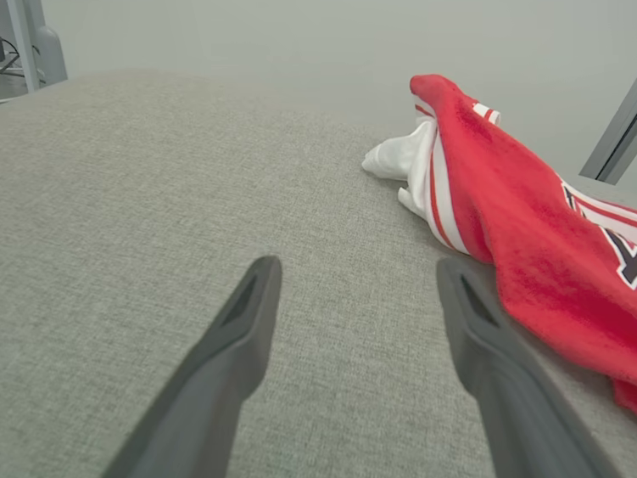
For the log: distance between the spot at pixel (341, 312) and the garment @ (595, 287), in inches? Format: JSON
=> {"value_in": 4.5}
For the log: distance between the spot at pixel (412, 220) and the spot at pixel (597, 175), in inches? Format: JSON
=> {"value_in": 21.8}
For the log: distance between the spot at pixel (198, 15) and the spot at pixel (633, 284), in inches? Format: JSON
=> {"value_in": 28.6}
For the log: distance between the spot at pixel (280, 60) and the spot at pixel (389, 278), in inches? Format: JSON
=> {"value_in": 22.9}
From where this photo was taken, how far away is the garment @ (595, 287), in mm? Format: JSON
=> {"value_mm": 170}
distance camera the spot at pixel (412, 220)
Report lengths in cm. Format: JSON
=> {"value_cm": 25.0}
